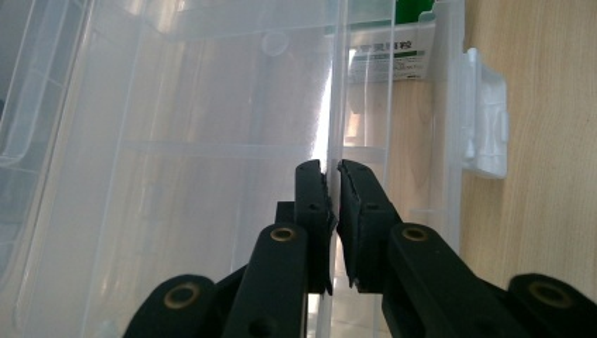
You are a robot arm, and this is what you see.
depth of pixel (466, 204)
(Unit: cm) 24 cm from the camera.
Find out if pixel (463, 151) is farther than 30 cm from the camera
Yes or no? no
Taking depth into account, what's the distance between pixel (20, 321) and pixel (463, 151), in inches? Looks like 12 in.
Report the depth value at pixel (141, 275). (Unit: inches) About 8 in from the camera.
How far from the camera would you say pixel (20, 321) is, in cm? About 22 cm from the camera.
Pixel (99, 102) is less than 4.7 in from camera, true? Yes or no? no
